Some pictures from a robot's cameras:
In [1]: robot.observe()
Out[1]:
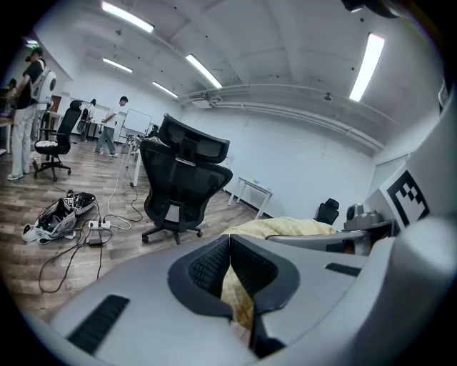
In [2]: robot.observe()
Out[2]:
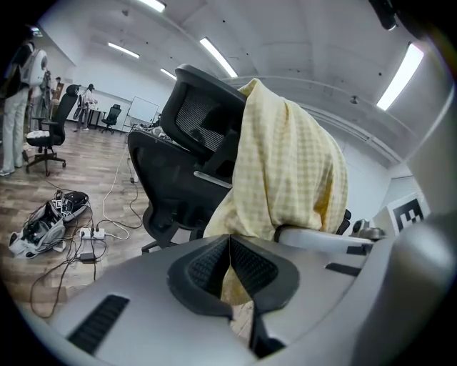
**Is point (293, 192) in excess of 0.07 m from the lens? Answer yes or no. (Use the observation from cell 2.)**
Yes.

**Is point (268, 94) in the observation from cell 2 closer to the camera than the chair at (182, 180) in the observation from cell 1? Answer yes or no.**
Yes.

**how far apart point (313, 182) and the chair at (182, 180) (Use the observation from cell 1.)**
~2.81 m.

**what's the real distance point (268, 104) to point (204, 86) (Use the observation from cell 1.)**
~2.47 m.

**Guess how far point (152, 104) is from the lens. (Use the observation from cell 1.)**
~3.63 m.

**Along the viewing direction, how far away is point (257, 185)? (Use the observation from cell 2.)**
~0.10 m.

